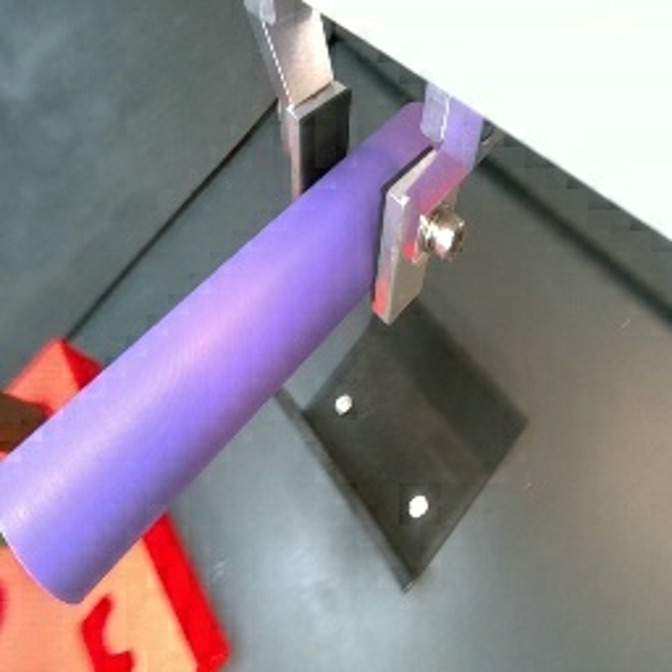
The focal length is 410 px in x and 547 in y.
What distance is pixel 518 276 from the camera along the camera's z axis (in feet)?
1.033

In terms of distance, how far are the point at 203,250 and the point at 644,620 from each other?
388mm

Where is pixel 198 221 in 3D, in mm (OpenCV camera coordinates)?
(-127, -86, 402)

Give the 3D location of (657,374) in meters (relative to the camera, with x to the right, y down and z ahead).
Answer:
(0.222, 0.018, 0.274)

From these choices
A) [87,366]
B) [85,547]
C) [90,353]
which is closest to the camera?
[85,547]

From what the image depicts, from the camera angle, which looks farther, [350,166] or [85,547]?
[350,166]

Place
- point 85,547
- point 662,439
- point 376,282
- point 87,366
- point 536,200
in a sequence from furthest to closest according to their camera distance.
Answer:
point 87,366, point 536,200, point 662,439, point 376,282, point 85,547

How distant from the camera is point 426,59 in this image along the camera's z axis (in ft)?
0.245

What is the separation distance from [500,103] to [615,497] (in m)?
0.268

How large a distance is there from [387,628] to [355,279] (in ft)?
0.675

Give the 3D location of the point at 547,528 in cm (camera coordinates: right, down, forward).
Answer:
(14.2, 9.2, 26.3)

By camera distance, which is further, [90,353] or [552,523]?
[90,353]

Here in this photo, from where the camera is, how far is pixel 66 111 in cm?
35.7

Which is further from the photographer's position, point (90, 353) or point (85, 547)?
point (90, 353)

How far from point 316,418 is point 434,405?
0.087 m

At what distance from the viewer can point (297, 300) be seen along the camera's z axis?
0.419 feet

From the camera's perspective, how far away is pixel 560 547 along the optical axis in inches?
10.20

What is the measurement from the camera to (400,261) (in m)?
0.128

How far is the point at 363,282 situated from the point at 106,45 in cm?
34.7

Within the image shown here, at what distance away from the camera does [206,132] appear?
39.8 cm

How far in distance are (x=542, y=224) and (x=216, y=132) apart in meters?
0.301

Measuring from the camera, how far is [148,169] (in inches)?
15.25

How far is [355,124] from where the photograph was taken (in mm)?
392
